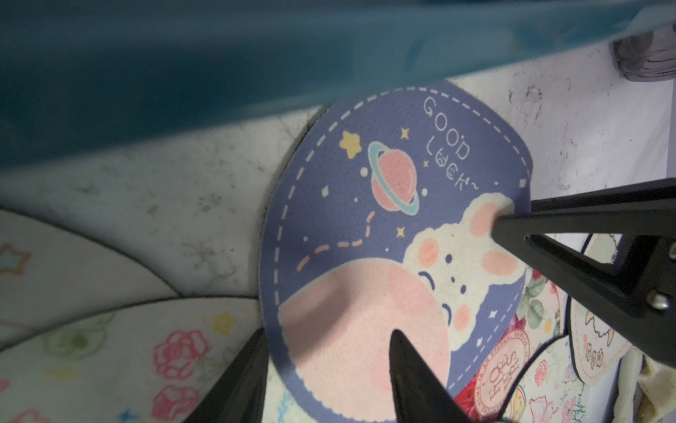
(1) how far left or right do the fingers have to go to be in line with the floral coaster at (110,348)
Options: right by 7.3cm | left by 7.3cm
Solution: left by 7.3cm
